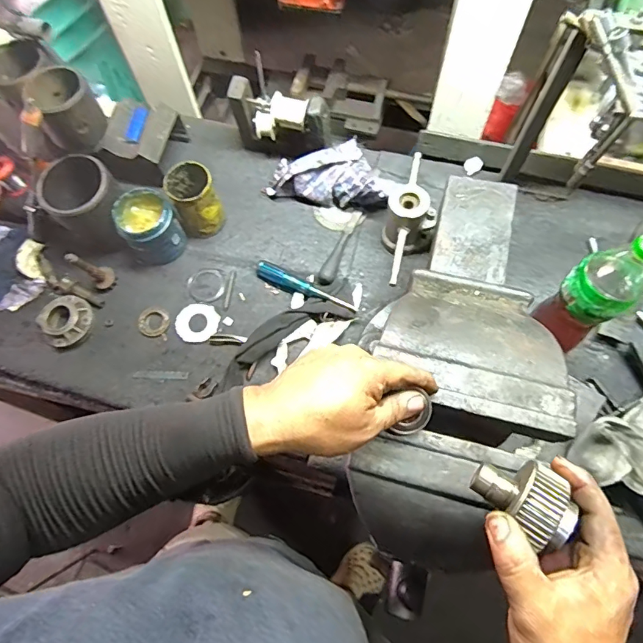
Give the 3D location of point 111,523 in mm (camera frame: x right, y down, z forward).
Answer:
(-174, 168, 384)

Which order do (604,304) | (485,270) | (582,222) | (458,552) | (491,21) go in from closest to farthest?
1. (458,552)
2. (604,304)
3. (485,270)
4. (491,21)
5. (582,222)

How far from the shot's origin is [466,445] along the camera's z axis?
0.422m

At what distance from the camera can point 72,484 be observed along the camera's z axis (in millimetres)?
354

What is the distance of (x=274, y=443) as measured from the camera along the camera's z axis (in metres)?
0.365

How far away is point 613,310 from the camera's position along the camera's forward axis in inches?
22.23

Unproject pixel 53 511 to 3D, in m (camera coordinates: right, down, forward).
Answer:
(-0.201, 0.143, 0.349)

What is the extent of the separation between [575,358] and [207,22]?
3.931ft

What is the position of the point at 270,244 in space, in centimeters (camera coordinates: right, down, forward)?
(-9.1, -13.7, 82.5)

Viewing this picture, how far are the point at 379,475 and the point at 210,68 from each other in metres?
1.301

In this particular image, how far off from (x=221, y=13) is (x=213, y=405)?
117.9cm

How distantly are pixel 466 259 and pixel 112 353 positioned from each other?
1.903 feet

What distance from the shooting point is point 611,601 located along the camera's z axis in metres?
0.298

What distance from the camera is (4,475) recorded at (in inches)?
13.52

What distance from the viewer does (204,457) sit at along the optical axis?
361mm

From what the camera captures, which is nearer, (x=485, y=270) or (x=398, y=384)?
(x=398, y=384)

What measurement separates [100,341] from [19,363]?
0.466 ft

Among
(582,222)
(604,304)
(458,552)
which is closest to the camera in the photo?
(458,552)

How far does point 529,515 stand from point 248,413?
0.218 meters

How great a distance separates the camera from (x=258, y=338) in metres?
0.726

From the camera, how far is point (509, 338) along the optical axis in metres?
0.485

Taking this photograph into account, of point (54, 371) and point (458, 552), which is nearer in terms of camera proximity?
point (458, 552)

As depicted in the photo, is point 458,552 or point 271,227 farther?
point 271,227
